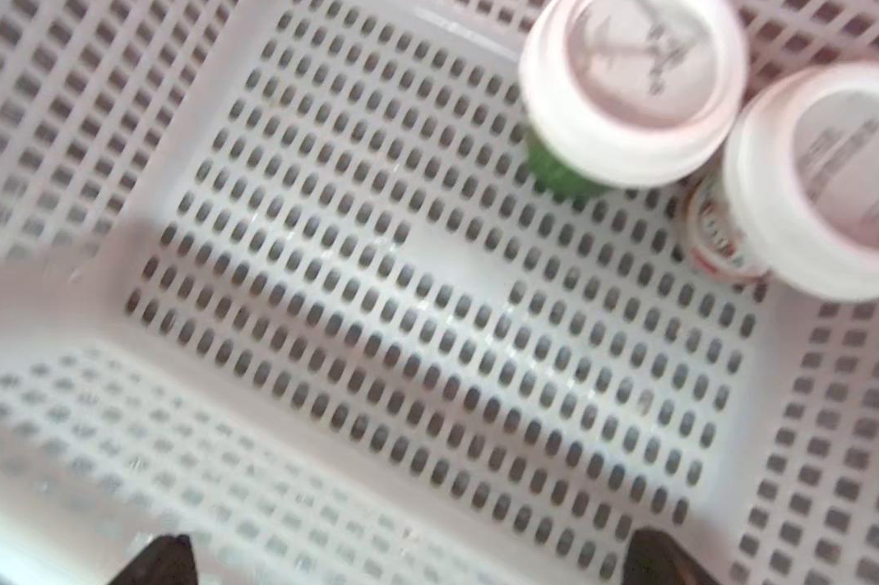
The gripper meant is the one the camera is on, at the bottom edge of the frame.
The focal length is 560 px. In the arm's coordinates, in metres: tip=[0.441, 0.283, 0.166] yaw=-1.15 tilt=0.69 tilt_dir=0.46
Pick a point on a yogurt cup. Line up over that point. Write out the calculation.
Yogurt cup: at (634, 52)
Where the gripper would land: (416, 466)
Gap right in the picture ≈ 0.075 m
Gap up in the picture ≈ 0.134 m
Picture right, in the arm's axes = (cos(yaw), sin(yaw)) = (cos(-1.15), sin(-1.15)) = (0.408, -0.913)
Picture up, in the arm's axes = (-sin(yaw), cos(yaw)) = (0.913, 0.408)
Move = gap right × picture right + gap up × picture up = 0.075 × (0.408, -0.913) + 0.134 × (0.913, 0.408) = (0.153, -0.014) m
New position = tip + move = (0.441, 0.283) + (0.153, -0.014) = (0.594, 0.269) m
Distance to move = √(0.153² + (-0.014)²) = 0.154 m
Lined up to begin with (within 0.02 m)? 0.154 ≥ 0.02, so no
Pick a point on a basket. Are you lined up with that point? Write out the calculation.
Basket: at (173, 269)
Where the gripper would land: (416, 466)
Gap right in the picture ≈ -0.110 m
Gap up in the picture ≈ 0.079 m
Picture right, in the arm's axes = (cos(yaw), sin(yaw)) = (cos(-1.15), sin(-1.15)) = (0.408, -0.913)
Picture up, in the arm's axes = (-sin(yaw), cos(yaw)) = (0.913, 0.408)
Move = gap right × picture right + gap up × picture up = -0.110 × (0.408, -0.913) + 0.079 × (0.913, 0.408) = (0.027, 0.133) m
New position = tip + move = (0.441, 0.283) + (0.027, 0.133) = (0.468, 0.416) m
Distance to move = √(0.027² + 0.133²) = 0.136 m
Lined up (within 0.02 m)? 0.136 ≥ 0.02, so no
